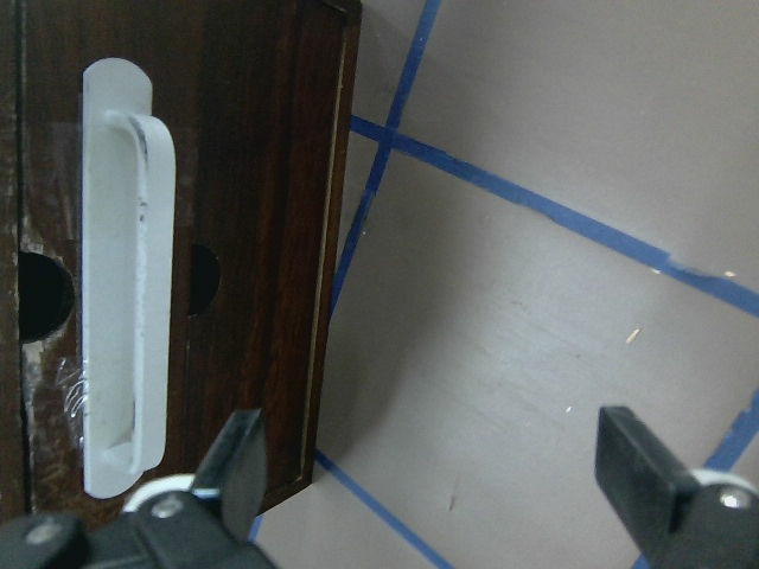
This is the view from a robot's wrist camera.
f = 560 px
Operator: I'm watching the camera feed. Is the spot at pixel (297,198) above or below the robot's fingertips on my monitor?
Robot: Above.
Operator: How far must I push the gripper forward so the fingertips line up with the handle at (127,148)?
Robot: 8 cm.
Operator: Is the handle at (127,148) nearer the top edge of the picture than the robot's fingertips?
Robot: Yes.
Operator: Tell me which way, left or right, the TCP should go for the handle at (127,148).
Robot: Left.
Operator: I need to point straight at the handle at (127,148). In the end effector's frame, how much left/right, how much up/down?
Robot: 12 cm left, 8 cm up.
